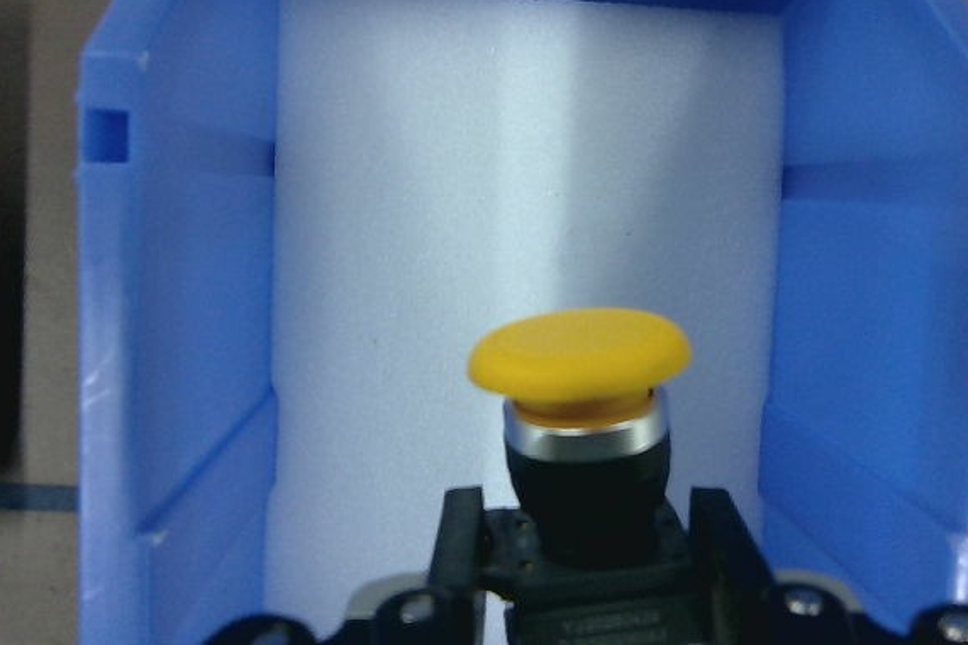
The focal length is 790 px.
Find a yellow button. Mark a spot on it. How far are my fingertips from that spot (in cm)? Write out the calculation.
Where the fingertips would meet: pixel (587, 535), depth ≈ 16.0 cm
Yellow button: pixel (590, 360), depth ≈ 14.5 cm
Forward = object depth - fingertip depth = 14.5 - 16.0 = -1.5 cm
Right of the fingertips ≈ 0.0 cm
Down from the fingertips ≈ -3.8 cm
Straight-line distance = sqrt(forward^2 + right^2 + down^2) = sqrt((-1.5)^2 + 0.0^2 + (-3.8)^2) = 4.1 cm
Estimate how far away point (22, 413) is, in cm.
29.0
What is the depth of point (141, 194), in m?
0.157
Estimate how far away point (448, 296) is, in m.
0.272
